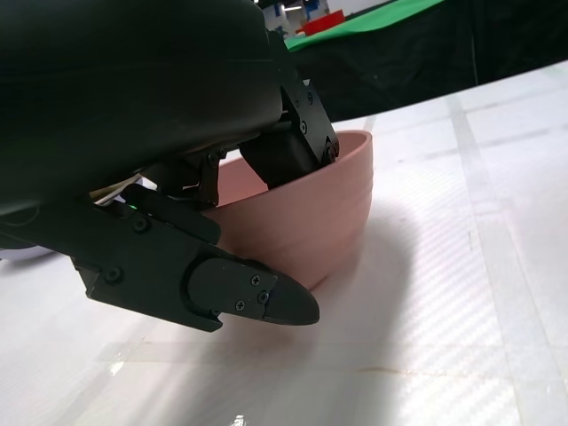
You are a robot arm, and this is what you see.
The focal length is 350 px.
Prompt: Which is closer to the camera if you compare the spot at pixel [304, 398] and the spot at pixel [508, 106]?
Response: the spot at pixel [304, 398]

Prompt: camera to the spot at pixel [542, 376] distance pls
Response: roughly 98 mm

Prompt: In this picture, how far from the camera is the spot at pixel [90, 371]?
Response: roughly 178 mm

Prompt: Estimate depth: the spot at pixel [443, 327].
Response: roughly 125 mm

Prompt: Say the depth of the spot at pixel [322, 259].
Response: roughly 139 mm

